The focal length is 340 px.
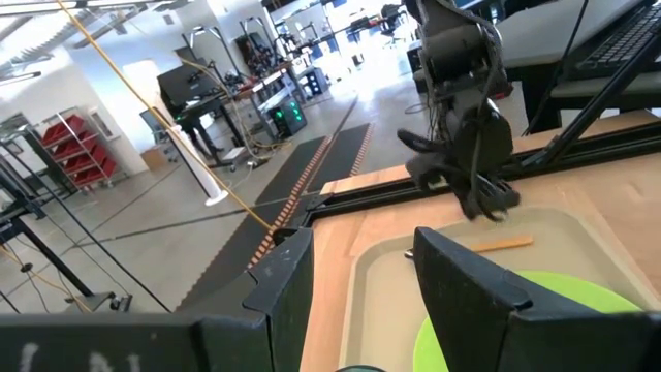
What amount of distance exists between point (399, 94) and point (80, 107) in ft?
15.824

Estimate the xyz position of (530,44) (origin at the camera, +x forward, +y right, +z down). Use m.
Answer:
(0.838, 0.499, -0.365)

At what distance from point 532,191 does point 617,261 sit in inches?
8.03

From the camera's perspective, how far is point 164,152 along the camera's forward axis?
5.544 metres

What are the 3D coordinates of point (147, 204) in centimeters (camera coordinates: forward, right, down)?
(430.5, -240.9, 19.2)

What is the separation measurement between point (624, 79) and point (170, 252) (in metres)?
2.996

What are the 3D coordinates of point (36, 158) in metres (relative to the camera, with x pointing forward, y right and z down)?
(5.029, -4.511, -0.465)

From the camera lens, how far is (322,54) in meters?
5.165

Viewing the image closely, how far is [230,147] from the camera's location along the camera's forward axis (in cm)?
462.0

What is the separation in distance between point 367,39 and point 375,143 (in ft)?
8.731

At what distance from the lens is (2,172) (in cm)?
243.0

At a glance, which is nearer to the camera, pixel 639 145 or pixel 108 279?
pixel 639 145

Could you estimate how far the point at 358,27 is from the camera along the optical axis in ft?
16.271

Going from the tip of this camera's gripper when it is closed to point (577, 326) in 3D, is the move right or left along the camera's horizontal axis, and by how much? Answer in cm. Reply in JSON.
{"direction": "right", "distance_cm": 2.4}

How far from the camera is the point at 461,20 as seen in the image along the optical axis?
43.1cm

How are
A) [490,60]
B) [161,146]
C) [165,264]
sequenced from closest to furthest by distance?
[490,60] → [165,264] → [161,146]

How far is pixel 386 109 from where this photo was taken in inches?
158.99

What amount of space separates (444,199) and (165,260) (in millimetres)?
2628

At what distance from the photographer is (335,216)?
0.783 meters

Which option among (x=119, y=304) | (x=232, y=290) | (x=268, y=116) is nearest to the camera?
(x=232, y=290)

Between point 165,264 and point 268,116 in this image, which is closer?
point 165,264

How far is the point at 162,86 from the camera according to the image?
3.643 meters

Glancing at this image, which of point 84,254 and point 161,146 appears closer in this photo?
point 84,254

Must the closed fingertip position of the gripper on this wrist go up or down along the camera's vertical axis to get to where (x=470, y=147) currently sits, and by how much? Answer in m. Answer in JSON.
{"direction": "up", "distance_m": 0.067}

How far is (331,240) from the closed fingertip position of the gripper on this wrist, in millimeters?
603

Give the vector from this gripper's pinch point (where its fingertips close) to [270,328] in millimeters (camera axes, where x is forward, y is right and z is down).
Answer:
(-48, -22, 6)

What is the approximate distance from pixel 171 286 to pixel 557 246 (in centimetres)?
242.8
